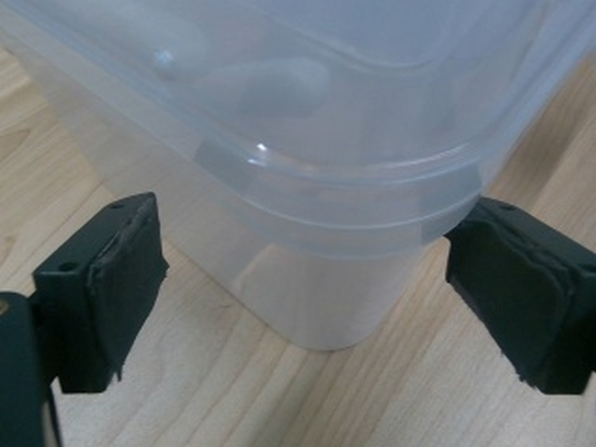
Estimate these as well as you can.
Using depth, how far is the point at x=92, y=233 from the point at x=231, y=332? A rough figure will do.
4 inches
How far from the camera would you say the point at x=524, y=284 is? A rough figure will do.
3 inches
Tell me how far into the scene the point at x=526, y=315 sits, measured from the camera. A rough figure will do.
3 inches
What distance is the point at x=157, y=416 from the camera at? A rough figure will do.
6 inches
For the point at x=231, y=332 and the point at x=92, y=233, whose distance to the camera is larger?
the point at x=231, y=332
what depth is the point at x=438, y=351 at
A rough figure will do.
6 inches
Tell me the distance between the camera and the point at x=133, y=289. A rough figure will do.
3 inches
